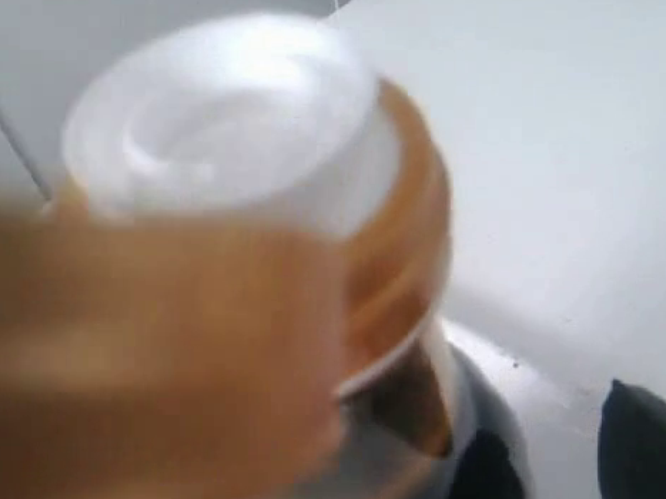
### what is distance of point (514, 348) to the camera
(a) 12.8 inches
(b) 45.7 inches
(c) 24.2 inches
a

### How far is point (508, 267) from where the picture was taken?
(a) 14.1 inches
(b) 20.5 inches
(c) 9.7 inches
a

### i need the depth for point (552, 190)
(a) 7.6 inches
(b) 15.4 inches
b

